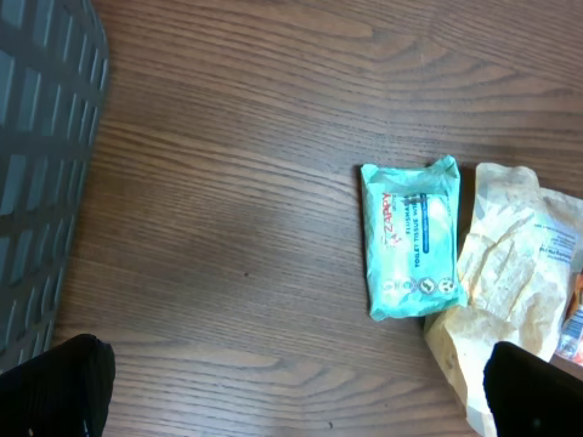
From the image, the width of the teal packet at (411, 194) is estimated at 6.9 centimetres.
Measured along its longest side, the teal packet at (411, 194) is about 11.9 centimetres.
The teal packet at (411, 194) appears at a camera distance of 30.6 centimetres.
